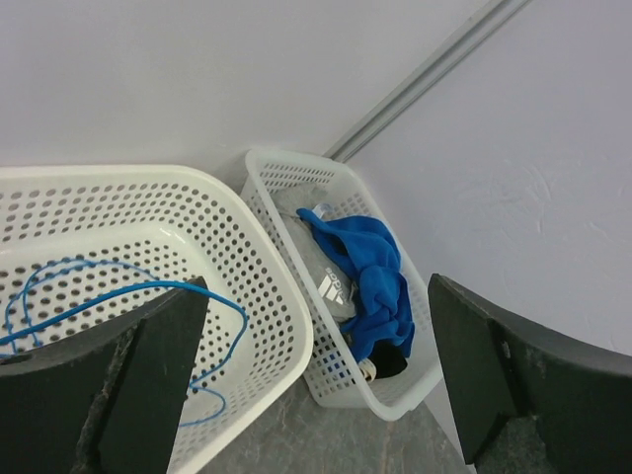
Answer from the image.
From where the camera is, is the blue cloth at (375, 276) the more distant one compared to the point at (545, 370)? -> yes
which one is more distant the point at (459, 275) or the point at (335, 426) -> the point at (459, 275)
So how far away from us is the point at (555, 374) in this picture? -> 6.9 centimeters
